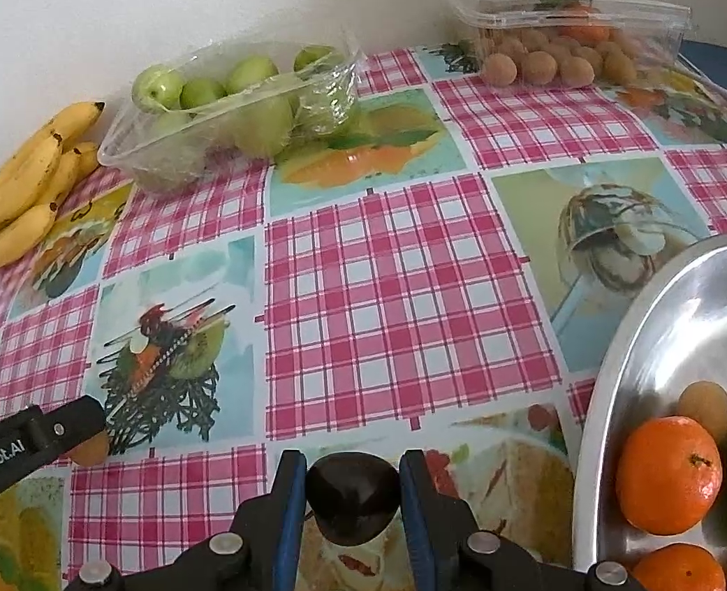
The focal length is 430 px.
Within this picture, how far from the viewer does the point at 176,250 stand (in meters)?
0.242

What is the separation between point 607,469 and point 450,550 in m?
0.069

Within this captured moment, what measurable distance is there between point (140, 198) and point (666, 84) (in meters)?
0.433

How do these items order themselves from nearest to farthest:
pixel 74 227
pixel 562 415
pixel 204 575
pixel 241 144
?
pixel 204 575 < pixel 562 415 < pixel 241 144 < pixel 74 227

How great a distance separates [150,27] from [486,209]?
1.093 ft

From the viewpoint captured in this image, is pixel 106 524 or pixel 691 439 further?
pixel 106 524

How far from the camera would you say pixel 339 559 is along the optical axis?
133 millimetres

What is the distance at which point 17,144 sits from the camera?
336 mm

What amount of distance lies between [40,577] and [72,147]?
36.4 cm

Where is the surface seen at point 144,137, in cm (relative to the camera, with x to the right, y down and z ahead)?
(-13.4, -10.4, 23.2)

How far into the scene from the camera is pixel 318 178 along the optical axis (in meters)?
0.246

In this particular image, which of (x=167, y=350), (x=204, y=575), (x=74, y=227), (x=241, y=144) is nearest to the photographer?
(x=204, y=575)

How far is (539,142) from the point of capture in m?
0.227

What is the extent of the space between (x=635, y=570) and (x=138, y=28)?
1.584 feet

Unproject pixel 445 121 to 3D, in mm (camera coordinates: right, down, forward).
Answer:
(53, -114, 259)

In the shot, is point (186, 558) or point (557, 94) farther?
point (557, 94)

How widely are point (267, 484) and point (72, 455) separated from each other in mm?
104

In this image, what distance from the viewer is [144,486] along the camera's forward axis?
16.4 centimetres

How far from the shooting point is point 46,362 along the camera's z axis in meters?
0.225

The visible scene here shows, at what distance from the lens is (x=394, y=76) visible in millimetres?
312

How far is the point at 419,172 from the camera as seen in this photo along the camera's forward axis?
0.755ft

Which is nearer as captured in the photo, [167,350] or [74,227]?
[167,350]

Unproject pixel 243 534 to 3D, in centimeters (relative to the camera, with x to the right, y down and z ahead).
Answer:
(-2.5, 4.9, 7.6)
